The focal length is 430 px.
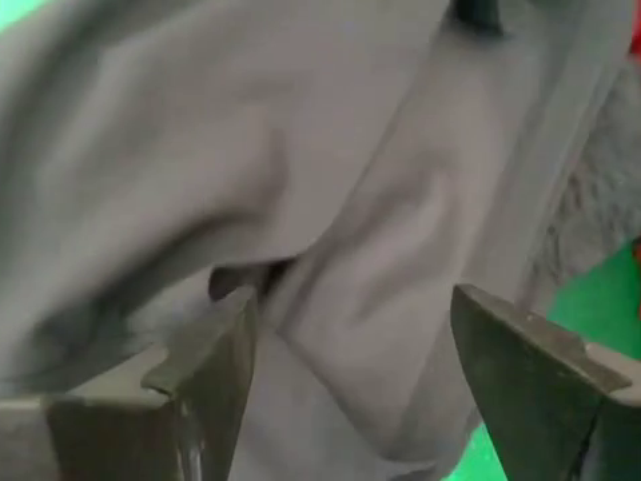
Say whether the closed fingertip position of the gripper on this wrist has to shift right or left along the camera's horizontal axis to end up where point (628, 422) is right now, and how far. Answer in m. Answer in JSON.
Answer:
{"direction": "right", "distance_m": 0.032}

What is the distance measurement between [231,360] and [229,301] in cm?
1.6

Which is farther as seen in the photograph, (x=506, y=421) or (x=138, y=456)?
(x=506, y=421)

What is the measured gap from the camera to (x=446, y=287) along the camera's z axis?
0.191 m

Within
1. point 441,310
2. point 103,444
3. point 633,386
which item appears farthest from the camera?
point 441,310

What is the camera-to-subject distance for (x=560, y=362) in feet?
0.224

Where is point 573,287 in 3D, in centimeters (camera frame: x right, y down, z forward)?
(14.4, 2.7, 24.9)

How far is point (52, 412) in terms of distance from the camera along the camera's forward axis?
0.034m

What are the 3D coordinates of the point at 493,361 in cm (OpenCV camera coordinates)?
(3.4, 2.4, 8.6)

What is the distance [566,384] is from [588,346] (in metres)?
0.012

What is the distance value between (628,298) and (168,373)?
280 millimetres

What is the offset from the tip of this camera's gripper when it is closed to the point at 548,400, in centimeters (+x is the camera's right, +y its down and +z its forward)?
(2.9, 0.7, -3.9)

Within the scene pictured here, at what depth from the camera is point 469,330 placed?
0.096 metres

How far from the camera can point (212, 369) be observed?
0.233ft

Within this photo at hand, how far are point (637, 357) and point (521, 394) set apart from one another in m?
0.228

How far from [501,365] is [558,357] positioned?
0.015 meters

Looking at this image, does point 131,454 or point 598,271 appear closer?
point 131,454

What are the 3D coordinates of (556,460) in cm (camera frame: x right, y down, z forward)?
(3.7, 3.5, 6.9)

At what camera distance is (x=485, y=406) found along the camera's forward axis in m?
0.090

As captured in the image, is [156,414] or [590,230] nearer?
[156,414]

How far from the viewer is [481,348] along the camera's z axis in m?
0.091

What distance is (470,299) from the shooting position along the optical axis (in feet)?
0.315

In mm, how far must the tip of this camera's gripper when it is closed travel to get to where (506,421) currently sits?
42

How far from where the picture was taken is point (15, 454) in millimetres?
34

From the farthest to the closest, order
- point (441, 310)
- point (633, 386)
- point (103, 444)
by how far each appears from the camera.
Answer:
point (441, 310), point (633, 386), point (103, 444)

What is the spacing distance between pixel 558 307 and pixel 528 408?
194mm

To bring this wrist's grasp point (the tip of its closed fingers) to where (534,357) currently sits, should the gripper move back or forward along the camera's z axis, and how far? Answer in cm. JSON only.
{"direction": "back", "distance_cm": 3.6}
